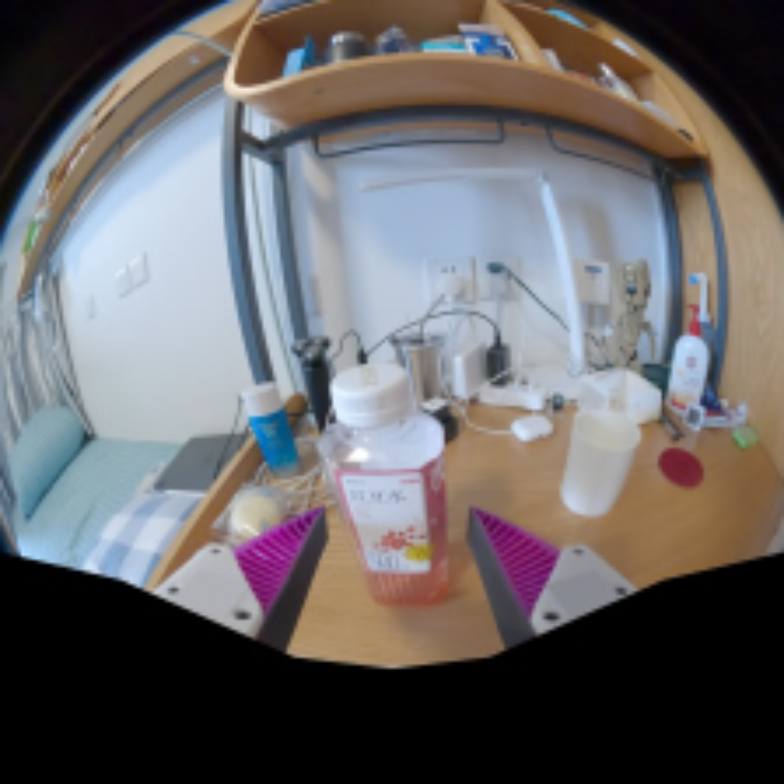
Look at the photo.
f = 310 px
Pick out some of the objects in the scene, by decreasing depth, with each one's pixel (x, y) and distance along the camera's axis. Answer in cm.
dark gray laptop: [201, 460]; 58.2 cm
white power adapter: [453, 288]; 51.8 cm
white power adapter: [498, 281]; 50.1 cm
white power adapter: [470, 365]; 45.8 cm
black electric shaver: [313, 355]; 39.6 cm
blue bottle: [264, 407]; 33.7 cm
white plastic cup: [603, 446]; 26.8 cm
white plastic container: [383, 456]; 14.0 cm

